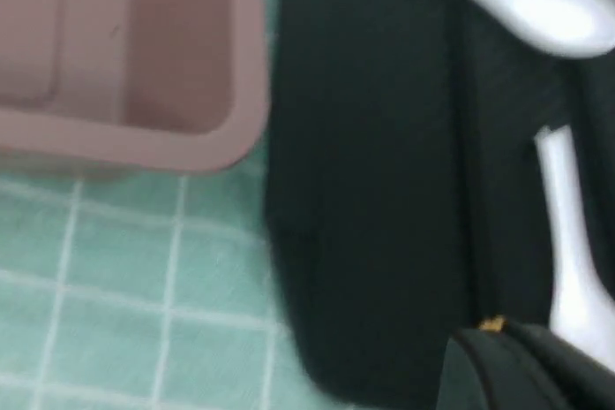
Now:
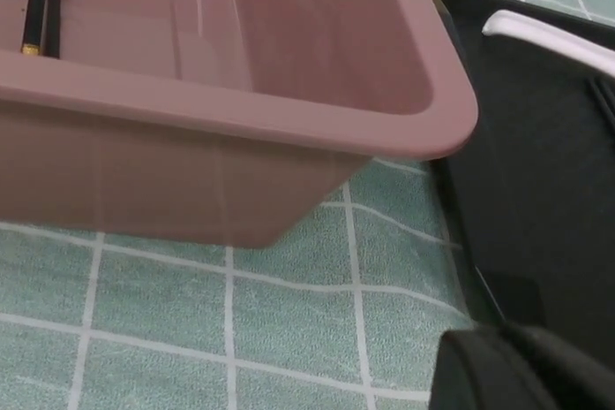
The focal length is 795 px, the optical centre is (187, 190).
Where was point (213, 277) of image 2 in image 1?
[59, 210]
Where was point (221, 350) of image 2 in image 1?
[53, 277]
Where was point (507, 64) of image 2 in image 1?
out of view
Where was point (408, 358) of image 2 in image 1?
[208, 282]
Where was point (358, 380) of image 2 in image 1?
[161, 302]
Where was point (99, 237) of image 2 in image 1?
out of view
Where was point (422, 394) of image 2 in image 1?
[212, 314]
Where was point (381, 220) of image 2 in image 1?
hidden
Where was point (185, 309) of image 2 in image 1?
[30, 240]
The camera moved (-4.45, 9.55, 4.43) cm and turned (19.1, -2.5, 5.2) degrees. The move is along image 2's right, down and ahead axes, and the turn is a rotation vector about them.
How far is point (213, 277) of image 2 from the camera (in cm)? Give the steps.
In image 1: (59, 210)
Lens distortion: small
With the camera's turn undone = (59, 210) rotated by (-19.1, 2.5, -5.2) degrees = (102, 498)
Disparity in y = 498 - 277 = 221 px
Pixels from centre = 498 - 190 = 308 px
Depth = (focal length × move down - pixels from centre × move ahead) / disparity = (795 × 9.55 - 308 × 4.43) / 221 = (7592.25 - 1364.44) / 221 = 6227.81 / 221 = 28.2 cm
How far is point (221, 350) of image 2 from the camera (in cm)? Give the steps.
In image 1: (53, 277)
Lens distortion: small
With the camera's turn undone = (53, 277) rotated by (-19.1, 2.5, -5.2) degrees = (99, 577)
Disparity in y = 577 - 350 = 227 px
Pixels from centre = 577 - 190 = 387 px
Depth = (focal length × move down - pixels from centre × move ahead) / disparity = (795 × 9.55 - 387 × 4.43) / 227 = (7592.25 - 1714.41) / 227 = 5877.84 / 227 = 25.9 cm
